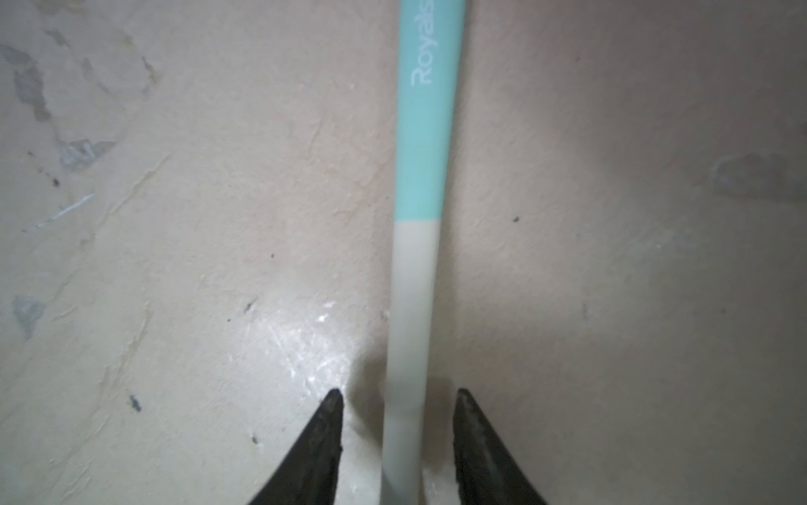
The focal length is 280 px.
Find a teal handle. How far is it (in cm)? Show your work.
Location: (430, 34)
Opposite edges: (397, 108), (453, 110)
Size in the image = sqrt((453 - 397)^2 + (110 - 108)^2) = 56 px
True size: about 1.8 cm
Distance from the camera = focal length * true size / size in the image = 280 * 1.8 / 56 = 9.0 cm
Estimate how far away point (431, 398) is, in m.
0.102
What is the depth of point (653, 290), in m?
0.092
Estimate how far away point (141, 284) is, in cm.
11.8
